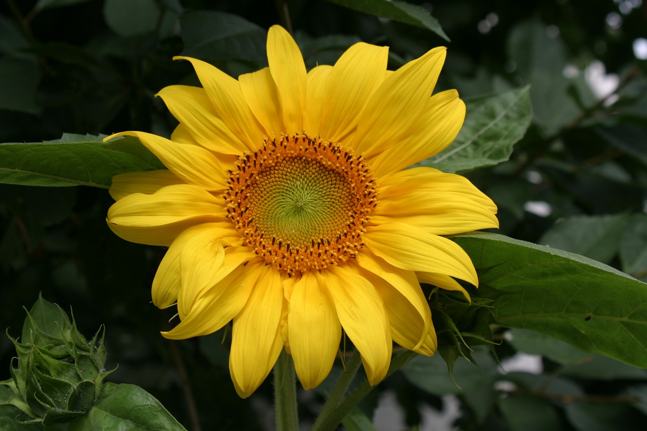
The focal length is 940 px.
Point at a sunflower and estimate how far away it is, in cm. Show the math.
Pixel: (307, 210)
Opposite edges: (116, 233), (468, 181)
Size in pixels = √((468 - 116)² + (233 - 181)²) = 356 px
Actual size ≈ 14.1 cm
Distance = focal length · actual size / size in pixels = 940 · 14.1 / 356 = 37.2 cm
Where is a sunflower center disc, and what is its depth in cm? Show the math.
Pixel: (301, 202)
Opposite edges: (224, 193), (371, 210)
Size in pixels = √((371 - 224)² + (210 - 193)²) = 148 px
Actual size ≈ 6.1 cm
Distance = focal length · actual size / size in pixels = 940 · 6.1 / 148 = 38.7 cm
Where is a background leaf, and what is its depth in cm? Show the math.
Pixel: (487, 132)
Opposite edges: (443, 171), (526, 97)
Size in pixels = √((526 - 443)² + (171 - 97)²) = 111 px
Actual size ≈ 5.2 cm
Distance = focal length · actual size / size in pixels = 940 · 5.2 / 111 = 44.0 cm
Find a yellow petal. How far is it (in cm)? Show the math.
Pixel: (258, 333)
Opposite edges: (242, 396), (272, 266)
Size in pixels = √((272 - 242)² + (396 - 266)²) = 133 px
Actual size ≈ 4.9 cm
Distance = focal length · actual size / size in pixels = 940 · 4.9 / 133 = 34.6 cm
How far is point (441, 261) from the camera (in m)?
0.342
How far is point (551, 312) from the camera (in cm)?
38.3
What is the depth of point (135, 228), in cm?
35.3
